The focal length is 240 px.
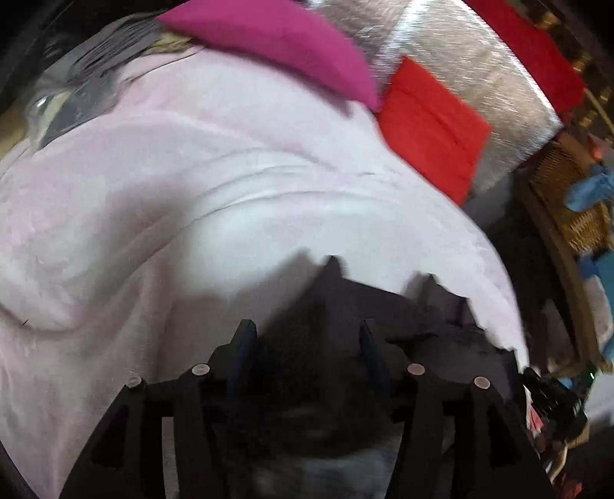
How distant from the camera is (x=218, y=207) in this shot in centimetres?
19.4

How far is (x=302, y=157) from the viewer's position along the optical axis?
0.998 ft

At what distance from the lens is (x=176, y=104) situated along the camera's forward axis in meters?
0.26

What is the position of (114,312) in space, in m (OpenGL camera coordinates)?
(-0.123, -0.031, -0.113)

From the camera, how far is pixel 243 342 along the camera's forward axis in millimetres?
96

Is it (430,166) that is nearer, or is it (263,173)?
(263,173)

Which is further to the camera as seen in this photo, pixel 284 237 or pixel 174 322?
pixel 284 237

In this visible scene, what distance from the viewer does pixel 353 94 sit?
274mm

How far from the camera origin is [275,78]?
0.912 ft

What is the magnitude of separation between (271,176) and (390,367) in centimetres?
22.8

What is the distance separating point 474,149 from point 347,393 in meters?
0.80

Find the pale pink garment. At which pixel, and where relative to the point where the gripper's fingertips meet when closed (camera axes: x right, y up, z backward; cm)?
[200,200], offset (-9.2, 9.1, -5.7)

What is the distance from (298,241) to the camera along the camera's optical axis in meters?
0.22

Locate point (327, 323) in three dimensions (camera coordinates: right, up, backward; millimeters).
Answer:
(14, -39, -153)

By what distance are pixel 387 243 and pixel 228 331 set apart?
21.5 centimetres

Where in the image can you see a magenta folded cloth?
[284, 50]

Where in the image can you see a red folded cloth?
(430, 127)

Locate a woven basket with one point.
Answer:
(568,192)

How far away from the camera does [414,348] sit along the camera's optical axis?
0.16 meters

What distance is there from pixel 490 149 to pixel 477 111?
0.514ft

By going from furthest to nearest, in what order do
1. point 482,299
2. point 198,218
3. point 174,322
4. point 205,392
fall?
1. point 482,299
2. point 198,218
3. point 174,322
4. point 205,392
